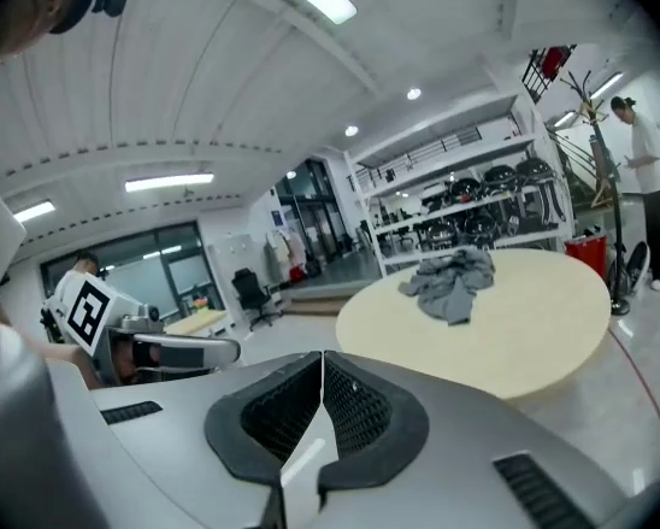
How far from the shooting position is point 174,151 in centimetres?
159.9

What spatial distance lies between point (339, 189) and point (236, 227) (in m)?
3.870

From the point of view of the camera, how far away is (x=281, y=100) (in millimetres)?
1747

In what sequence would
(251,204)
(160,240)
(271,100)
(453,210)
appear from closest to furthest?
(453,210)
(271,100)
(160,240)
(251,204)

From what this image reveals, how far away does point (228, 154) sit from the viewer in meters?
2.199

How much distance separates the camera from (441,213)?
1573mm

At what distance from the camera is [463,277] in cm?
60.6

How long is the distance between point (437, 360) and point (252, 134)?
3.090m

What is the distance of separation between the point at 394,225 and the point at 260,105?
216.2 cm

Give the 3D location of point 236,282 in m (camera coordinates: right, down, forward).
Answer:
(-1.857, 0.361, 3.341)

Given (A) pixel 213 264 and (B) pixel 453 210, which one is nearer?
(B) pixel 453 210

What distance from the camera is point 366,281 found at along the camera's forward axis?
9.747 feet

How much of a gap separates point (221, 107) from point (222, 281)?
305.5 cm

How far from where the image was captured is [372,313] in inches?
26.75

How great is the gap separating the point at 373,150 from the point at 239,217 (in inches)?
146.13

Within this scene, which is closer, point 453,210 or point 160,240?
point 453,210

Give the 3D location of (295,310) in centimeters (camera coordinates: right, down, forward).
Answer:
(-63.7, 85.9, 329.2)

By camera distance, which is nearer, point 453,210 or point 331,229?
point 453,210

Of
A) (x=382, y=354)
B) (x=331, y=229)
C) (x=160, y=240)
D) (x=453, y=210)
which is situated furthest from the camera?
(x=331, y=229)

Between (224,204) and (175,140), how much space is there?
2.442m

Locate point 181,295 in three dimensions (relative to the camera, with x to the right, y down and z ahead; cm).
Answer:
(-320.4, 67.8, 319.0)

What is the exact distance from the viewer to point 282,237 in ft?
15.681

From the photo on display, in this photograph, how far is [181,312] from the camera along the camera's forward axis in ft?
10.269
